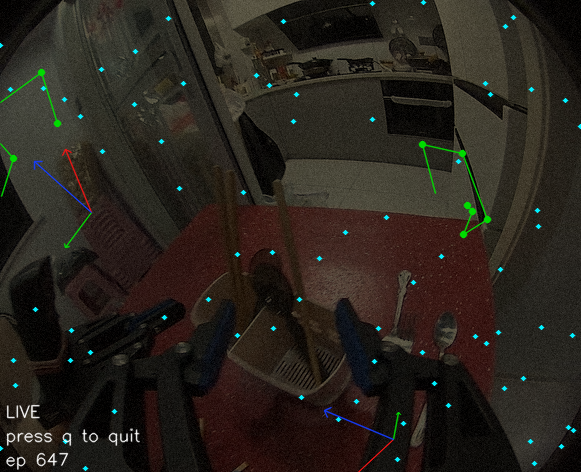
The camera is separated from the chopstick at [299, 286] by 19 cm.
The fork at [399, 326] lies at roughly 26 cm from the camera.
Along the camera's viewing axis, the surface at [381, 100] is 128 cm out.
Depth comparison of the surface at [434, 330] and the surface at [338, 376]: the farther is the surface at [434, 330].
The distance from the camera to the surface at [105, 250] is 110 cm.
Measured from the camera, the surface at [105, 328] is 15 cm away.
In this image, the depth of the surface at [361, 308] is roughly 31 cm.
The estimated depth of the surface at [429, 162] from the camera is 141 cm.
